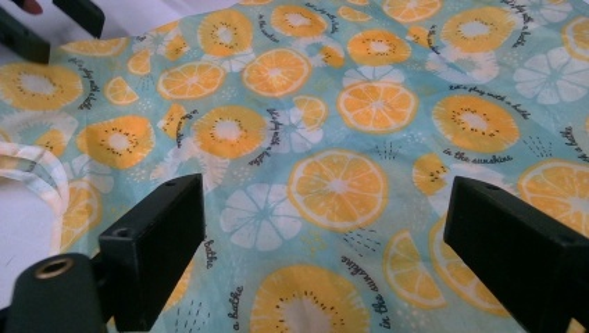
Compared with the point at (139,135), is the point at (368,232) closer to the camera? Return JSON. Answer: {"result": true}
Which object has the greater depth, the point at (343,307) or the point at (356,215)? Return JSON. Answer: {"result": "point at (356,215)"}
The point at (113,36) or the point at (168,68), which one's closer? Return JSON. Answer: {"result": "point at (168,68)"}
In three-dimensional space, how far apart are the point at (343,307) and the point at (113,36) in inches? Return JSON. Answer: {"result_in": 12.1}
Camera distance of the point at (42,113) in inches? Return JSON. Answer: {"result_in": 8.3}
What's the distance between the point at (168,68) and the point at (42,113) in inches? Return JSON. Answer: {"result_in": 3.6}
